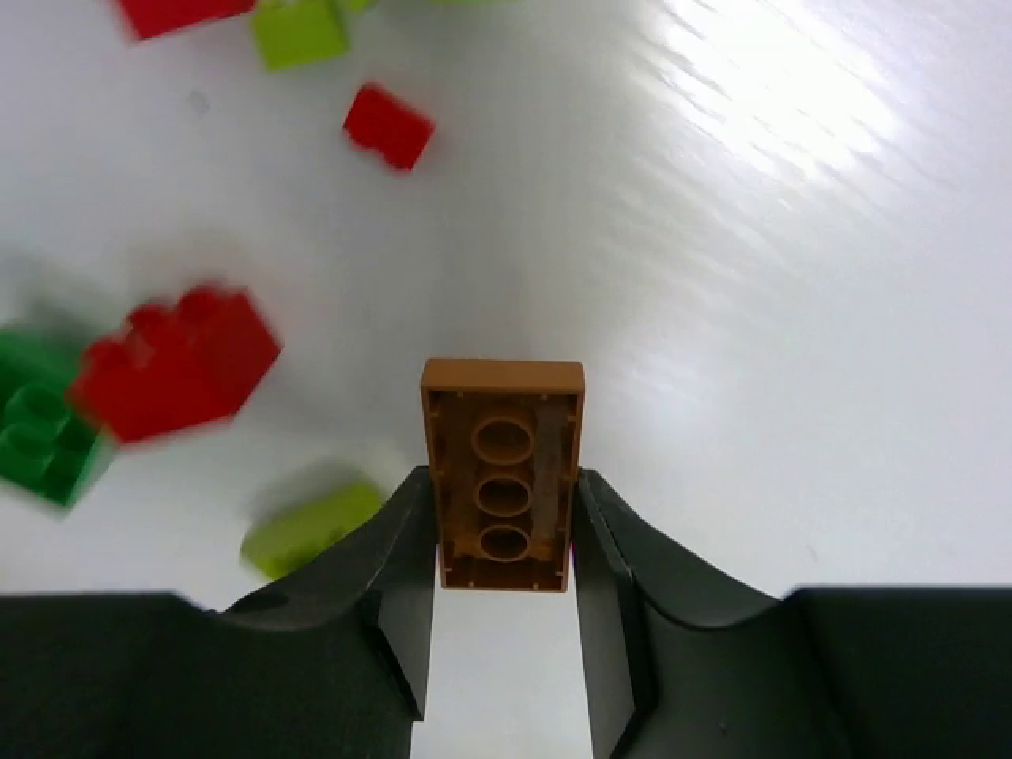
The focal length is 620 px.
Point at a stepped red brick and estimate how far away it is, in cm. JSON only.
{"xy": [184, 364], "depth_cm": 13.0}
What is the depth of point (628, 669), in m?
0.08
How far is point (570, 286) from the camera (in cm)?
14.8
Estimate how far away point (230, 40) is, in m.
0.12
